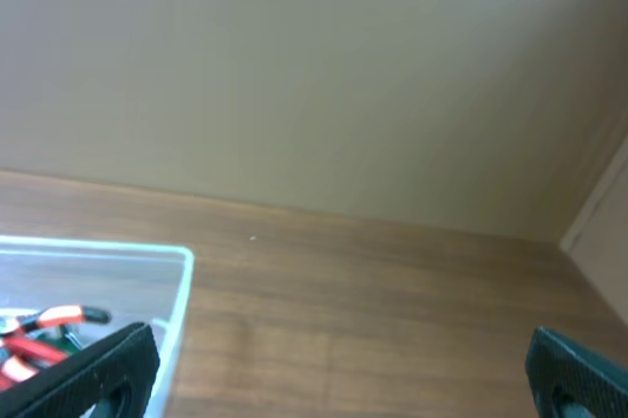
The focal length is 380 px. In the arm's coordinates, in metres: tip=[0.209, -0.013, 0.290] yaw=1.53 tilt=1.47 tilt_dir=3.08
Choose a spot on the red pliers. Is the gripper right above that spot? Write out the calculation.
Red pliers: at (2, 347)
Going straight down, the gripper lands: below the picture
Offset right in the picture ≈ -0.281 m
Offset up in the picture ≈ 0.181 m
Picture right, in the arm's axes = (cos(yaw), sin(yaw)) = (cos(1.53), sin(1.53)) = (0.041, 0.999)
Picture up, in the arm's axes = (-sin(yaw), cos(yaw)) = (-0.999, 0.041)
Move = offset right * picture right + offset up * picture up = -0.281 * (0.041, 0.999) + 0.181 * (-0.999, 0.041) = (-0.192, -0.273) m
Goal = tip + move = (0.209, -0.013) + (-0.192, -0.273) = (0.017, -0.286) m
Length of the move = sqrt((-0.192)^2 + (-0.273)^2) = 0.334 m
Lined up (within 0.02 m)? 0.334 >= 0.02, so no
